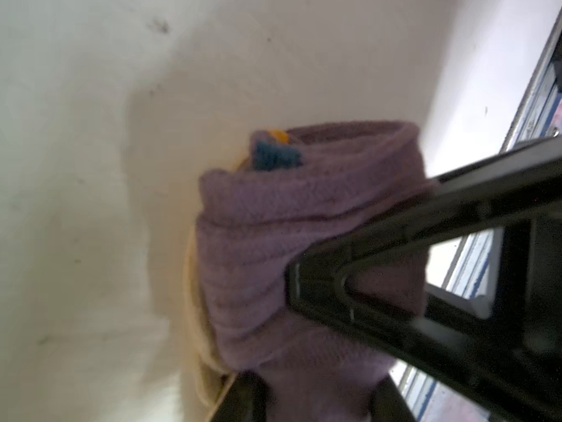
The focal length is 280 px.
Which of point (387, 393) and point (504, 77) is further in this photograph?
point (504, 77)

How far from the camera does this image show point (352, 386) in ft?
0.240

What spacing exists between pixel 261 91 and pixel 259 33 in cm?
1.4

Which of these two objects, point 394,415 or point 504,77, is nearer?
point 394,415

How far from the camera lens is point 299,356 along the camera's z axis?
7.5 cm

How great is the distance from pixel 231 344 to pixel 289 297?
0.78 inches

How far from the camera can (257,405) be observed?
7.7cm

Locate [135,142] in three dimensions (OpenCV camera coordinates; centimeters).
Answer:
(-3.3, -1.5, 6.9)

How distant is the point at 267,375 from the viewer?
77 millimetres

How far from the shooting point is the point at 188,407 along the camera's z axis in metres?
0.101

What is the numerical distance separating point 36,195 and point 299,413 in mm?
78

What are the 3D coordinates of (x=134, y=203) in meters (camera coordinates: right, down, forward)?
(-0.035, -0.002, 0.073)

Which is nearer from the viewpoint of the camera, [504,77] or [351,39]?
[351,39]

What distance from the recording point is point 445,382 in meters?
0.063

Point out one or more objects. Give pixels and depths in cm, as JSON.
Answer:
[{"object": "purple sock", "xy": [295, 236], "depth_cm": 7.0}]

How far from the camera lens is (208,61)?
71 mm

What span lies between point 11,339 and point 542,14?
0.288m

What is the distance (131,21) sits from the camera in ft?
0.201
